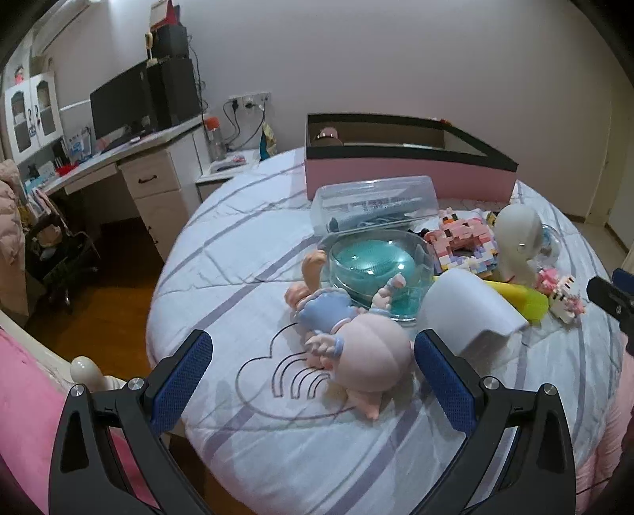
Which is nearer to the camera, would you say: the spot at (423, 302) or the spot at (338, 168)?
the spot at (423, 302)
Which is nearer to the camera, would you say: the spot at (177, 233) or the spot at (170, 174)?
the spot at (170, 174)
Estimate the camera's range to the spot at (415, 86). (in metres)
1.037 meters
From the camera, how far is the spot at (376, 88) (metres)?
1.068 meters
